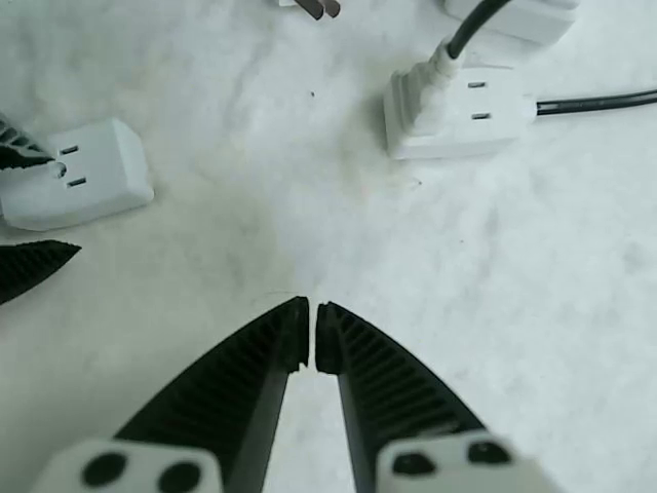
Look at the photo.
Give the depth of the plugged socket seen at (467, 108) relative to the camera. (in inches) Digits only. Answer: 6.9
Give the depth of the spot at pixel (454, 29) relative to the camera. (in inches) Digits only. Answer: 7.3
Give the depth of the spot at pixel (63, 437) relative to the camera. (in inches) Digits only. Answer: 6.9
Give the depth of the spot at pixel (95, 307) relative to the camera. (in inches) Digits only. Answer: 7.0
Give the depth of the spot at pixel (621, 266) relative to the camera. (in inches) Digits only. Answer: 7.0
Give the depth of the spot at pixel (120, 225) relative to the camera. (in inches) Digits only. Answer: 7.2
